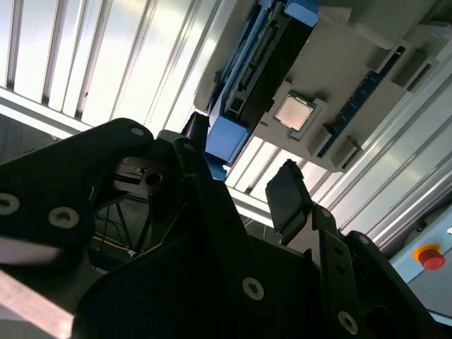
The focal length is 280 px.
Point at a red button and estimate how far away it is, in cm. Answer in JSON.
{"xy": [432, 260], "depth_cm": 37.6}
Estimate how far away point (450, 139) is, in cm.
34.5
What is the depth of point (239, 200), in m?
0.405
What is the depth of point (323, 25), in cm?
27.5
